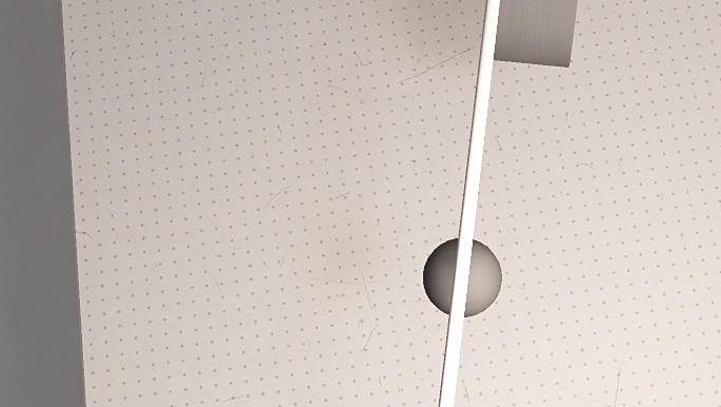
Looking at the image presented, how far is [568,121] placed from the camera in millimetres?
1155

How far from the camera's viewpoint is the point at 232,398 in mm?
1087

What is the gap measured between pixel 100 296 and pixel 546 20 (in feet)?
1.272

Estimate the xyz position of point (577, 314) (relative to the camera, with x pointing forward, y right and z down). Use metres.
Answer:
(1.097, 0.151, 0.077)

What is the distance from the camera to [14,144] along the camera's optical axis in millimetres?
2094

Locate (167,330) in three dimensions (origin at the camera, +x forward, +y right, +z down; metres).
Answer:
(1.108, -0.135, 0.089)

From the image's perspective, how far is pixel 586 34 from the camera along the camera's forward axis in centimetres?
118.3

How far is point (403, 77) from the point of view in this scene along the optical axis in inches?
46.32

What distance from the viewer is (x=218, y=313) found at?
43.75 inches

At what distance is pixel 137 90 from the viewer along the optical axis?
3.885ft

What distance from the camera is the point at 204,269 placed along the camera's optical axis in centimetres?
112.5

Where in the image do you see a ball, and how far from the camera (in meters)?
[477, 283], 0.831 meters
